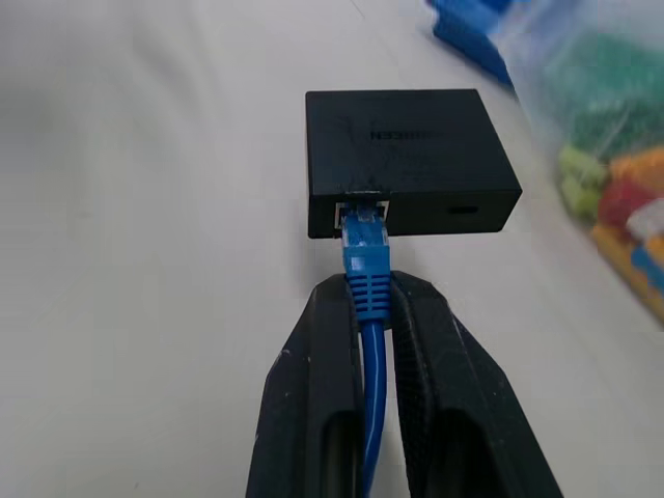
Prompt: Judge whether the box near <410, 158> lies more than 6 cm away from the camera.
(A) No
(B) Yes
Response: (B)

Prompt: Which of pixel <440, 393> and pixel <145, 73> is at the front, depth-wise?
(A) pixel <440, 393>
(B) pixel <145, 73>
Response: (A)

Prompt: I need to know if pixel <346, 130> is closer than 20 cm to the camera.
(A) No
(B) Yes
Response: (B)

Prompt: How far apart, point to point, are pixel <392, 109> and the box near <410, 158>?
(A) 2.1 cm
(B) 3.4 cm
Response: (A)

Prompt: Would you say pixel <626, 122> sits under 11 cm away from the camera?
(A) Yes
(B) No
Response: (B)

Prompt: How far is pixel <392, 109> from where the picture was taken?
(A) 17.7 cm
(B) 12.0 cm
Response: (B)

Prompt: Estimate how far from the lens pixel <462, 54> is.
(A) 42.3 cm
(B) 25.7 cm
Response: (A)

